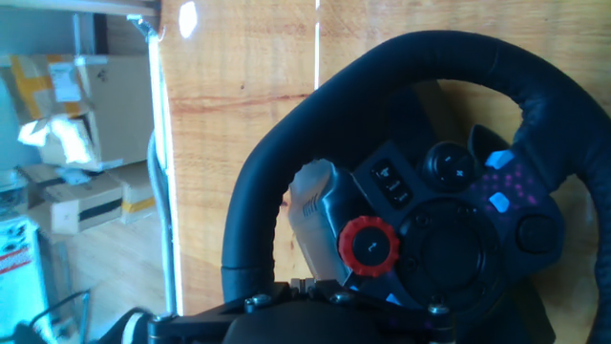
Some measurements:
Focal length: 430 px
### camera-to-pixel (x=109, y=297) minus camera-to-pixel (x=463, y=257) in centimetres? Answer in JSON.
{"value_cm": 216.2}

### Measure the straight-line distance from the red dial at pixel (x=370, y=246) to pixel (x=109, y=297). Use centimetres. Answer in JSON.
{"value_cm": 254.8}

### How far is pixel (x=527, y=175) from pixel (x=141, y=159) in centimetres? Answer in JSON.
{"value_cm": 156.1}

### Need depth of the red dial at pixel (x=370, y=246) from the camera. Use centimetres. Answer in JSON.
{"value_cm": 26.4}

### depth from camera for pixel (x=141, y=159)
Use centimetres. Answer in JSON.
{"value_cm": 163.0}

